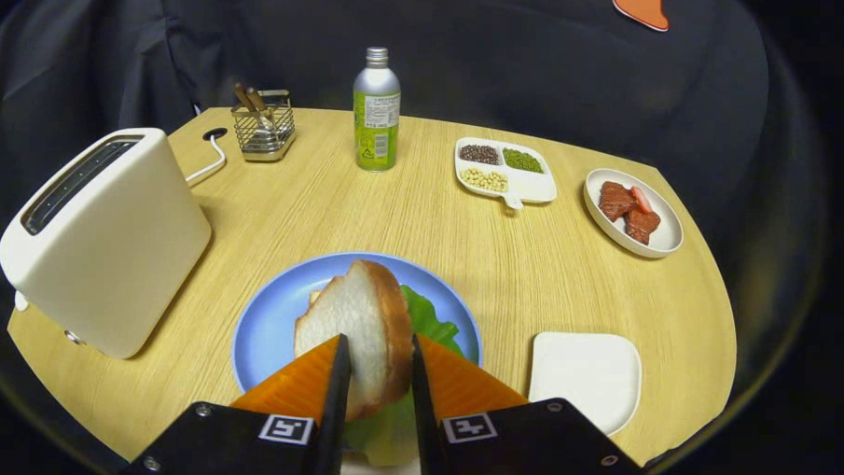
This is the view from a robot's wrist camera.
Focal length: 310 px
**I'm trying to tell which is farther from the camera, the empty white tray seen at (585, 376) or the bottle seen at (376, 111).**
bottle

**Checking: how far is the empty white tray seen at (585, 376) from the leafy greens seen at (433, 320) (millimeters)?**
173

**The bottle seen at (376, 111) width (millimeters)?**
62

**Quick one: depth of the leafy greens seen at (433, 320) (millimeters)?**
244

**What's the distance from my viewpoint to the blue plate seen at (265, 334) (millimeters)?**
230

